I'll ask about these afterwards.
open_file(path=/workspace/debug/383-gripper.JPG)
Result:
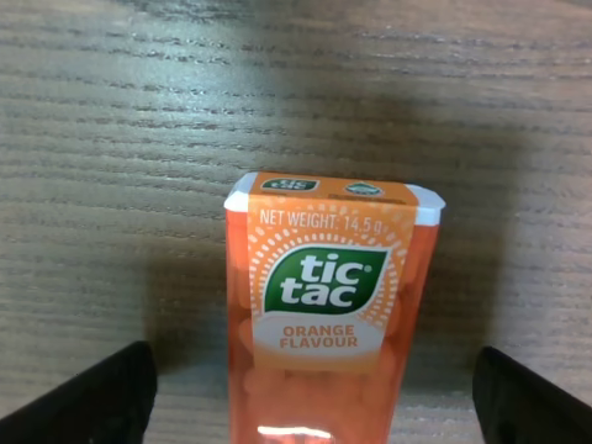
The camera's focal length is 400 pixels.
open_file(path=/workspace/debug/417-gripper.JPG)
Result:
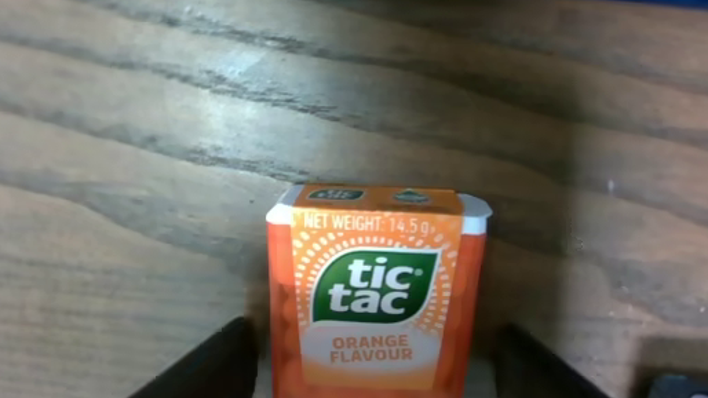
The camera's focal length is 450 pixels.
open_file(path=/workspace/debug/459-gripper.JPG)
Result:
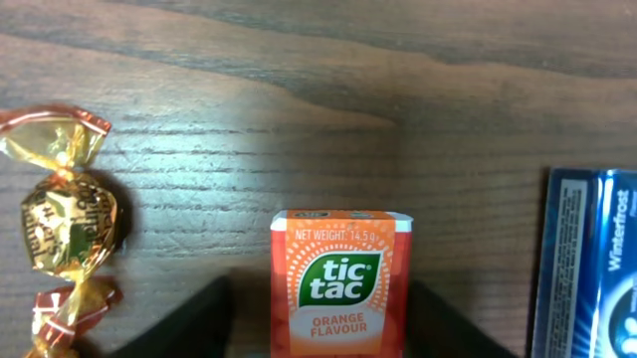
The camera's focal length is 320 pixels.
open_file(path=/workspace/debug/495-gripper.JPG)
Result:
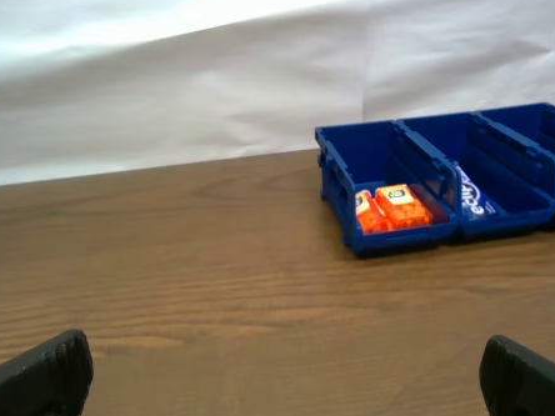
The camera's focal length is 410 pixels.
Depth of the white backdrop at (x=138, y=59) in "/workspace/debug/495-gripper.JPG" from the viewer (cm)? 54.1
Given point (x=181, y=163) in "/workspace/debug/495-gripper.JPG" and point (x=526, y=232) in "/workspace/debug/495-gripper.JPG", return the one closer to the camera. point (x=526, y=232) in "/workspace/debug/495-gripper.JPG"
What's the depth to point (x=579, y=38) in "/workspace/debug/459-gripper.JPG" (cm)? 10.8
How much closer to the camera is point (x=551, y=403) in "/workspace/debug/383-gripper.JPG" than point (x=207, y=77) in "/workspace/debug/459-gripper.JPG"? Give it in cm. 2.9
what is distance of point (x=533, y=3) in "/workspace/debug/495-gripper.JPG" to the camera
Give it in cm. 55.6
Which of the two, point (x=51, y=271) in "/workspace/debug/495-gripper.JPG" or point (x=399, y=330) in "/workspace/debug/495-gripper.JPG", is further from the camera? point (x=51, y=271) in "/workspace/debug/495-gripper.JPG"
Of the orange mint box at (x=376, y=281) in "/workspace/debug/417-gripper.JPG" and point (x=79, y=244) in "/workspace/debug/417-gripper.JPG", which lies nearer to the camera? orange mint box at (x=376, y=281) in "/workspace/debug/417-gripper.JPG"
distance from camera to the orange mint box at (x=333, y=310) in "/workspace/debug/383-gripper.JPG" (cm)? 7.7
